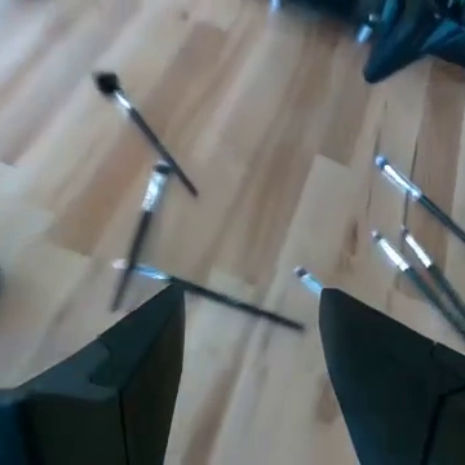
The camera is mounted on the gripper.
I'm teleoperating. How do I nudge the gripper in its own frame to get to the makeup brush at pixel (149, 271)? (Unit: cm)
6.4 centimeters left, 7.3 centimeters down, 18.2 centimeters forward.
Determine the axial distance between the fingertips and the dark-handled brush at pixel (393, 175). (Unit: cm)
28.0 centimeters.
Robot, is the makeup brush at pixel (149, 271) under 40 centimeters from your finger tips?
Yep.
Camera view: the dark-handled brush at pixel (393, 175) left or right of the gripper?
Right.
